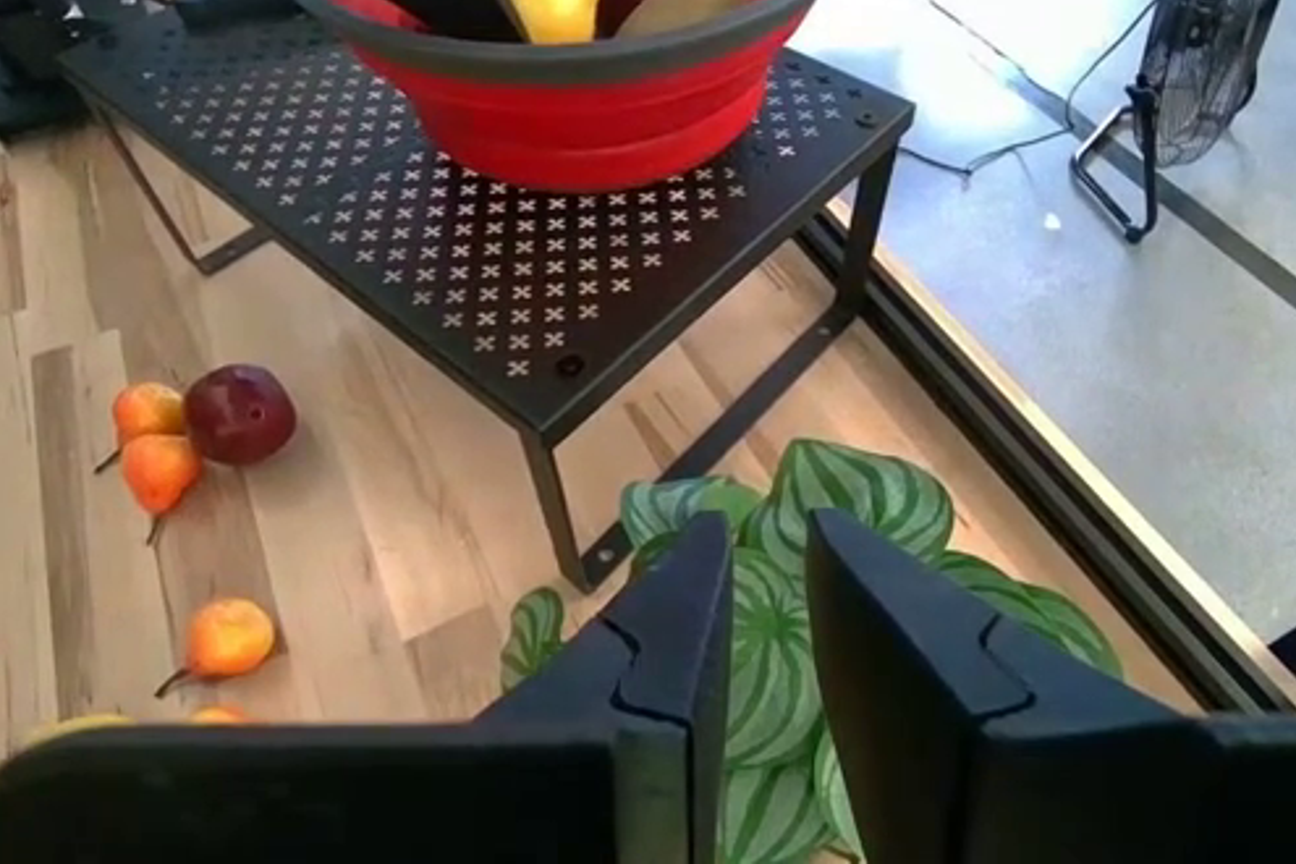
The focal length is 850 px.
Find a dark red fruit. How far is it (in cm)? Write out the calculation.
Location: (239, 407)
Endpoints: (191, 438), (284, 391)
Size in pixels = √((284 - 191)² + (438 - 391)²) = 104 px
Real size ≈ 4.6 cm
Depth = focal length × real size / size in pixels = 850 × 4.6 / 104 = 37.6 cm
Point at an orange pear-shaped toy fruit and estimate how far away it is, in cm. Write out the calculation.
Location: (231, 629)
Endpoints: (201, 610), (219, 675)
Size in pixels = √((219 - 201)² + (675 - 610)²) = 67 px
Real size ≈ 2.7 cm
Depth = focal length × real size / size in pixels = 850 × 2.7 / 67 = 34.3 cm
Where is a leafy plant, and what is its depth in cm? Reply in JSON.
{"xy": [784, 820], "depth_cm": 21.9}
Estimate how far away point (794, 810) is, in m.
0.219
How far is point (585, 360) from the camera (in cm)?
27.4
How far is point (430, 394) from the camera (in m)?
0.435
